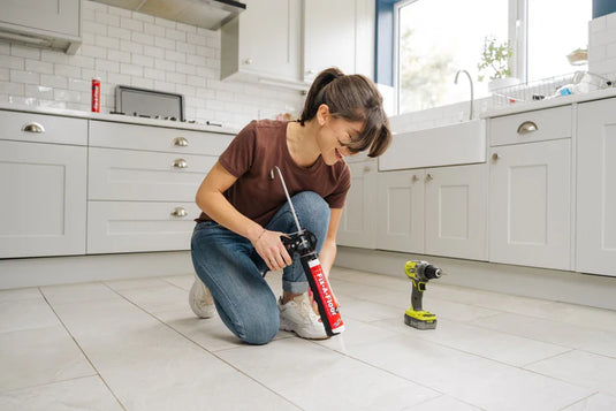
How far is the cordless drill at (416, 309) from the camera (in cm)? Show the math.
Edge pixels: (422, 260), (421, 330)
Physical span ≈ 25.3 cm
Apparent span = √((422 − 421)² + (330 − 260)²) = 70 px
Focal length ≈ 470 px
Distance = focal length × physical span ÷ apparent span = 470 × 25.3 ÷ 70 = 169.9 cm
